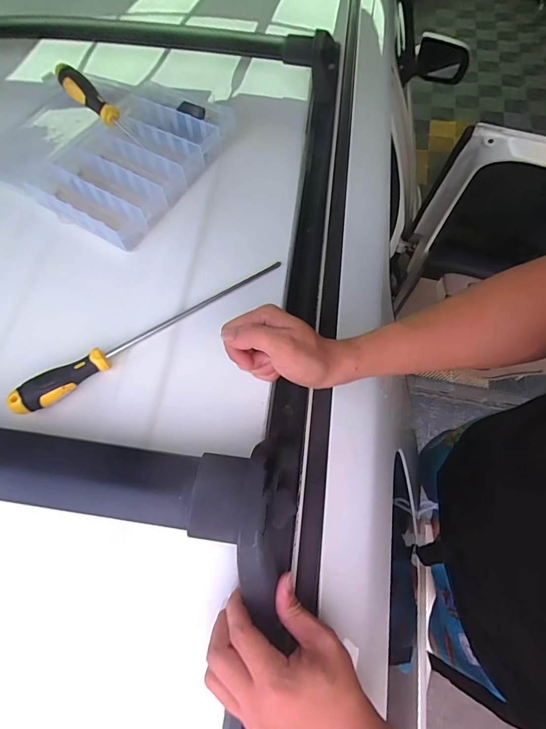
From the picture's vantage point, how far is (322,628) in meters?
0.317

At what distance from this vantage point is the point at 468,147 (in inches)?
30.75

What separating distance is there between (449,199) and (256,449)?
96.0 cm

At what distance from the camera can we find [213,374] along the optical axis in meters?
0.472

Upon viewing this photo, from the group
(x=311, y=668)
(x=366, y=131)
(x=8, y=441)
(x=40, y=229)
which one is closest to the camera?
(x=311, y=668)

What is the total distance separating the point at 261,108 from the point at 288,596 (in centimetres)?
69.6

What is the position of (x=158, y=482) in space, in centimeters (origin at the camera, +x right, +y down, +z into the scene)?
(-10.6, 11.0, 34.7)

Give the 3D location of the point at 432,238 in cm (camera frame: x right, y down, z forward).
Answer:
(49.4, -38.9, 115.5)

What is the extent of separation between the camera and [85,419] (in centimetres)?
42.7

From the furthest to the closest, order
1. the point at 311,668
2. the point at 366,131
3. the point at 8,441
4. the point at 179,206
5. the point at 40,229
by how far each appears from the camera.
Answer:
the point at 366,131
the point at 179,206
the point at 40,229
the point at 8,441
the point at 311,668

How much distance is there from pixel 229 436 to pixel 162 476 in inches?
4.77

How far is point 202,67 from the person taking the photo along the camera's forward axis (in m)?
0.650

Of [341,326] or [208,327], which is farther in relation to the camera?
[341,326]

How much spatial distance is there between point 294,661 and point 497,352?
31.4cm

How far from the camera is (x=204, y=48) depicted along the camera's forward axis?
0.622m

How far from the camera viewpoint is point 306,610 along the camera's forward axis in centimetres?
32.8

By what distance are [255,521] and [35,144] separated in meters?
0.653

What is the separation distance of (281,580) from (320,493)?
10.0 centimetres

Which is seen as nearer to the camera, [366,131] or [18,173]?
[18,173]

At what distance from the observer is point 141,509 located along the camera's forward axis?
1.106 ft

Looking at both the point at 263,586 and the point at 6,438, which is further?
the point at 6,438

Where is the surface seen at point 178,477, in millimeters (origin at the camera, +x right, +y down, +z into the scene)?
(-88, 105, 346)

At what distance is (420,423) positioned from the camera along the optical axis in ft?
6.620
